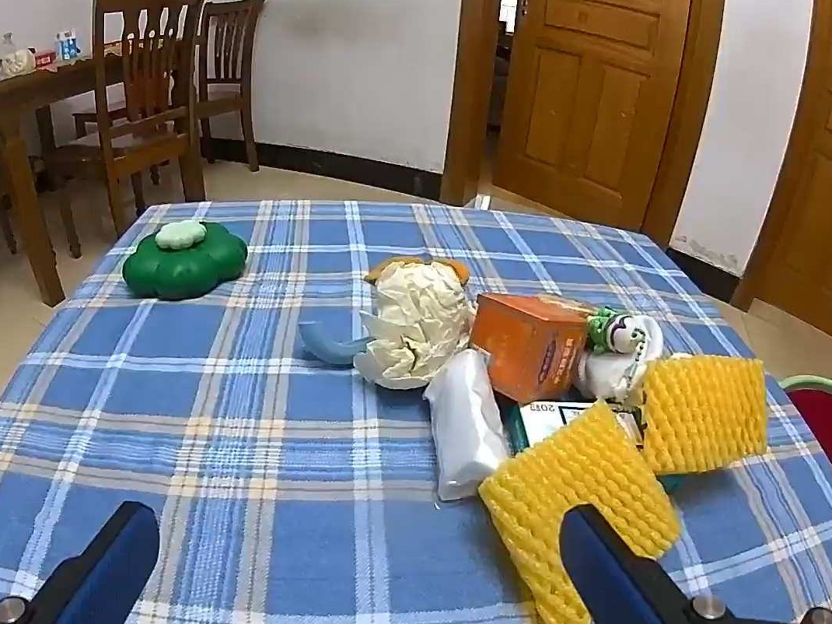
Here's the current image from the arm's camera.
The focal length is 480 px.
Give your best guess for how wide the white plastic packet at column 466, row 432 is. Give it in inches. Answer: About 1.3 in.
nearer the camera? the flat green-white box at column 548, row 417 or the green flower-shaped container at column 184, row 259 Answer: The flat green-white box.
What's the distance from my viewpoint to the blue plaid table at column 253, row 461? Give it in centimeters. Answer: About 22.0 cm.
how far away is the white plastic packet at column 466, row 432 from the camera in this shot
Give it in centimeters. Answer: About 20.2 cm.
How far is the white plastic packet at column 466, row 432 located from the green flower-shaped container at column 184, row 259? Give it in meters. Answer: About 0.231 m.
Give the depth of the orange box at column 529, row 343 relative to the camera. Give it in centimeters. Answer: About 21.9 cm.
